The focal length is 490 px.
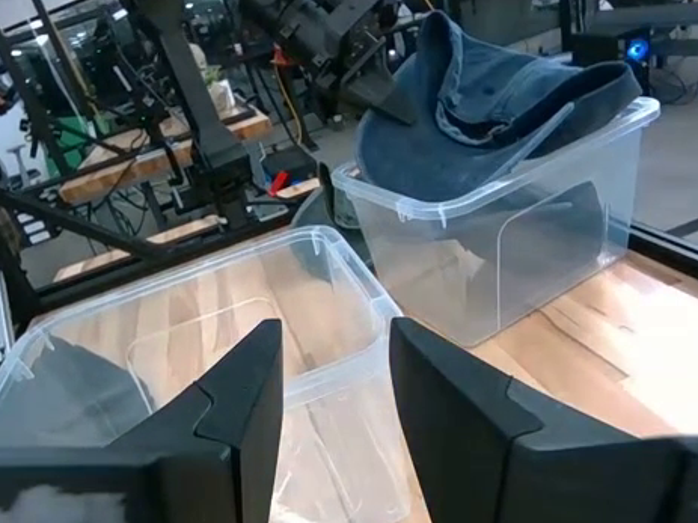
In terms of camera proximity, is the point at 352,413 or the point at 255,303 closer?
the point at 352,413

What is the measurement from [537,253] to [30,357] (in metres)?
0.415

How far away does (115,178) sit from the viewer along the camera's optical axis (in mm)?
1633

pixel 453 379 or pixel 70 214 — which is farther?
pixel 70 214

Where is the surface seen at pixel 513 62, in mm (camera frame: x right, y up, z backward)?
(153, 187, -476)

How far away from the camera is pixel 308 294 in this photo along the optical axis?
410mm

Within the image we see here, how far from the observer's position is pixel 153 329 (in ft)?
1.250

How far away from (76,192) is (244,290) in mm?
1511

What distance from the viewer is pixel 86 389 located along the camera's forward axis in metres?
0.374

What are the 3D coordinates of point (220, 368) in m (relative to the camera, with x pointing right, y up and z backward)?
(-0.021, -0.018, -0.080)

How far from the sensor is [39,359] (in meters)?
0.341

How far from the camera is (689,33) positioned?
335.5cm

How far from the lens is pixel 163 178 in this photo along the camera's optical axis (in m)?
1.690

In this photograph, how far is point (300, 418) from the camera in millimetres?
248

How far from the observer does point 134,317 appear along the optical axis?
1.224 ft

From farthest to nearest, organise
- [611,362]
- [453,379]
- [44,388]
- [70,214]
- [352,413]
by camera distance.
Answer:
[70,214] → [611,362] → [44,388] → [352,413] → [453,379]

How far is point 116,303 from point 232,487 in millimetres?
347

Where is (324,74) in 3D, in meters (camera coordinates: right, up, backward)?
(-0.024, 0.176, -0.461)

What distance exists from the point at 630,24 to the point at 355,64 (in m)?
3.691

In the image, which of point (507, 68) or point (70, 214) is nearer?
point (507, 68)

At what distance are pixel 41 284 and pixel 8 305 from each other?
0.096 m

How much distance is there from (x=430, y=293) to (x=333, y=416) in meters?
0.224

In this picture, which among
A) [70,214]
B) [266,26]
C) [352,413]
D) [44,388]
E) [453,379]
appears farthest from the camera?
[70,214]
